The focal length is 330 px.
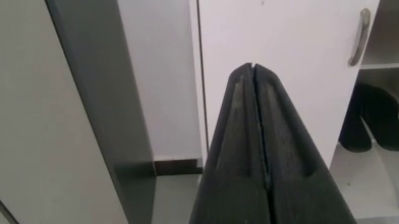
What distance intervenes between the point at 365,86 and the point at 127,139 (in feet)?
2.057

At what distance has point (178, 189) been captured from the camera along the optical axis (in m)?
1.143

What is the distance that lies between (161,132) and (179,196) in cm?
22.8

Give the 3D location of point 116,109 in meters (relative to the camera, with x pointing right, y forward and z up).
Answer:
(-0.179, 0.744, 0.007)

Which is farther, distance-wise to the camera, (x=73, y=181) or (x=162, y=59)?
(x=162, y=59)

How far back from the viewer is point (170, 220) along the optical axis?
106.1cm

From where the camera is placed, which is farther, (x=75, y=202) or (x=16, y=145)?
(x=75, y=202)

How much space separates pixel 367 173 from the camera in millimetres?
933

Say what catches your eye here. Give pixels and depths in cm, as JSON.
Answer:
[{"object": "slim metal door handle", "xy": [361, 37], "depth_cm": 49.1}]

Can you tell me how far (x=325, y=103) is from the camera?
0.591 m

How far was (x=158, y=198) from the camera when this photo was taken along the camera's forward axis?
1.129 meters

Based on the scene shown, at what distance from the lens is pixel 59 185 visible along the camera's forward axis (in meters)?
0.734

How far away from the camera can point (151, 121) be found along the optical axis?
3.344 ft

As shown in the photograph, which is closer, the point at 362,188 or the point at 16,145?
the point at 16,145

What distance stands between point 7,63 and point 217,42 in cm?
32.0

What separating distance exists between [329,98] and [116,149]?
45.1 cm

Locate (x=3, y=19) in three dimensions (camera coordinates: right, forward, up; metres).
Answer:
(-0.271, 0.474, 0.129)

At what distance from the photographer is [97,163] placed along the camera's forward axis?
0.687 metres
